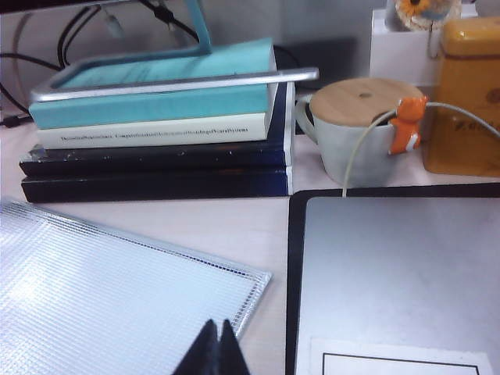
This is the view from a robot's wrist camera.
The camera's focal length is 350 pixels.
How far do the arm's fingertips sit from the laptop near column 391, row 273, in cm? Just the number.
=> 16.8
